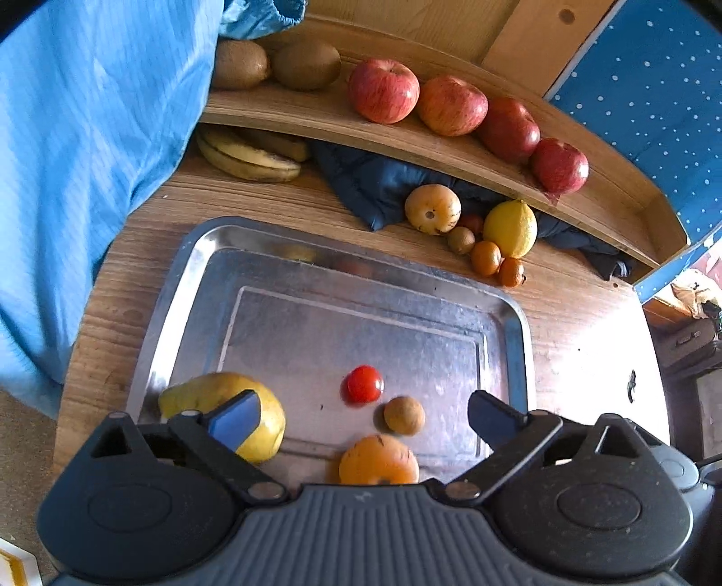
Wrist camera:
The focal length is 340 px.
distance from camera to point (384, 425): 22.9 centimetres.
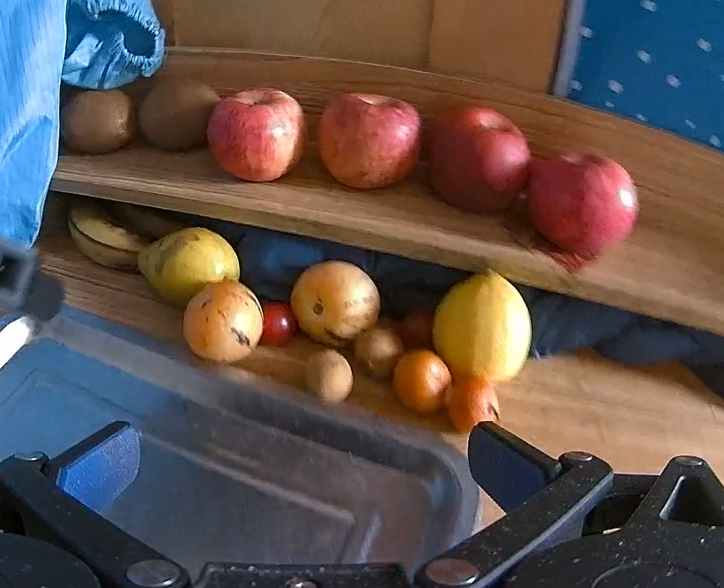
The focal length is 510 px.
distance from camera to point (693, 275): 29.3 centimetres.
